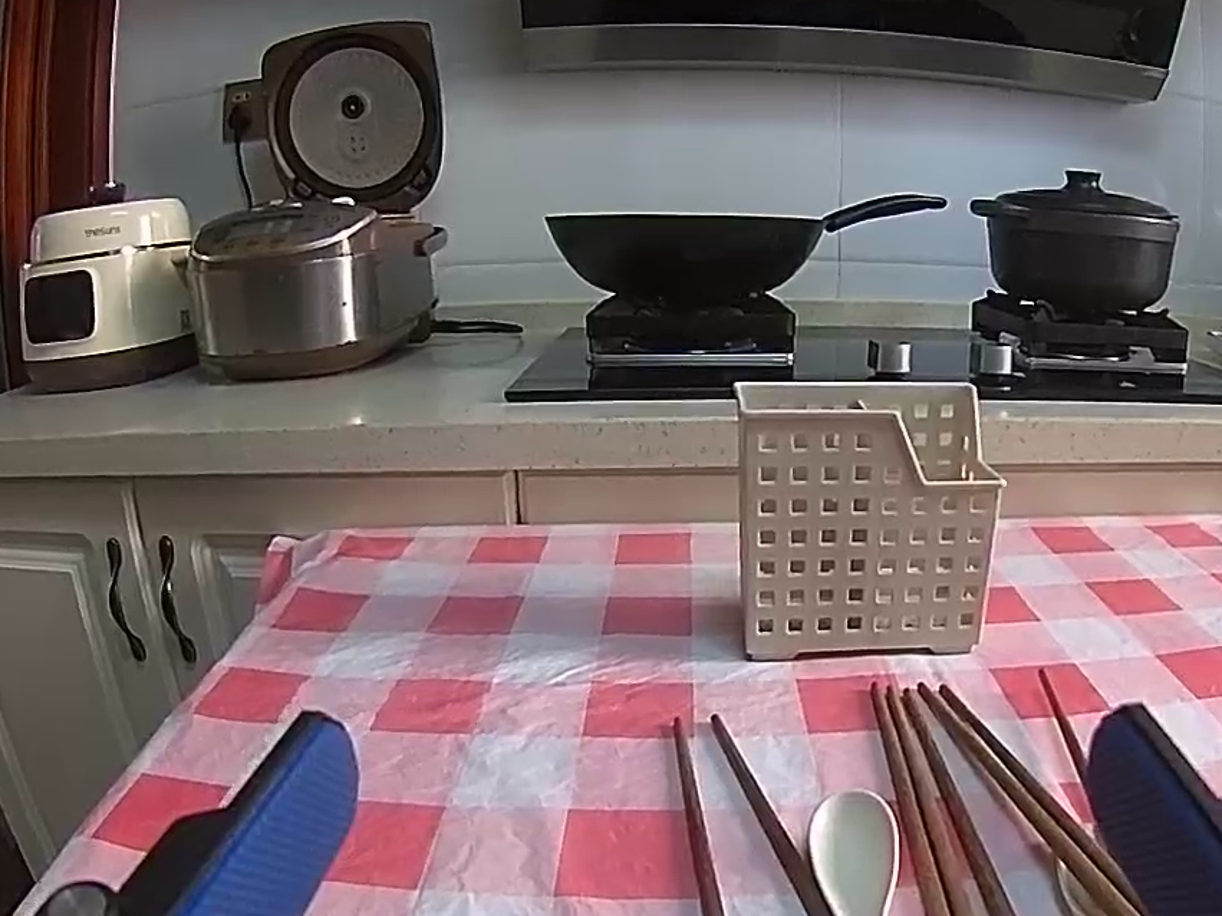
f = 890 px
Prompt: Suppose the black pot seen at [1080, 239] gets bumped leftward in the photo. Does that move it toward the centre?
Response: yes

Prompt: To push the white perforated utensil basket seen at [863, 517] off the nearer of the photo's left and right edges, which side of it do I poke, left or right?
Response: left

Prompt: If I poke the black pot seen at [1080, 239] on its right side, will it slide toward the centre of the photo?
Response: yes

